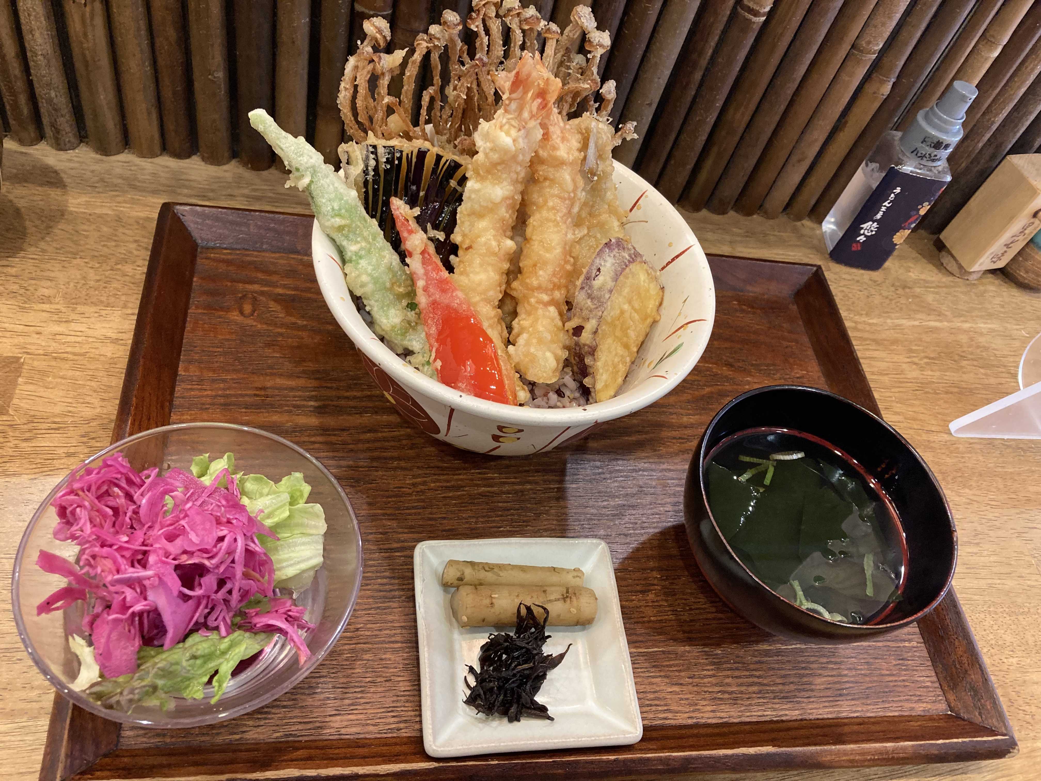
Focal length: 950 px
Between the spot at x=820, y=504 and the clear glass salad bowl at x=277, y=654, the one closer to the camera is the clear glass salad bowl at x=277, y=654.
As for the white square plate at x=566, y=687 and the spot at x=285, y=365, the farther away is the spot at x=285, y=365.
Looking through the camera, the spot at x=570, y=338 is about 16.4 inches away.
